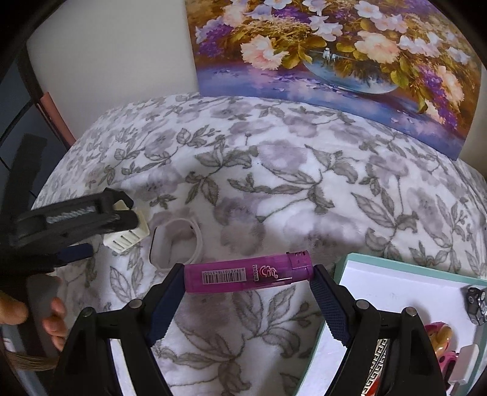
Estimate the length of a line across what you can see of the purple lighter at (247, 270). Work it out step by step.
True span ~ 1.9 cm
Edge pixels: (246, 258), (250, 289)
Span in the image = sqrt((250 - 246)**2 + (289 - 258)**2) = 31 px
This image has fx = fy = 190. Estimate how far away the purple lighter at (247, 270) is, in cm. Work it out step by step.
Depth = focal length * true span / span in the image = 190 * 1.9 / 31 = 11.6 cm
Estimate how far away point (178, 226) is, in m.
0.180
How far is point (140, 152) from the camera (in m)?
0.280
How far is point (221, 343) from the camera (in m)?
0.131
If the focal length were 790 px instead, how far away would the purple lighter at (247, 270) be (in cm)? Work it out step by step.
Depth = focal length * true span / span in the image = 790 * 1.9 / 31 = 48.4 cm
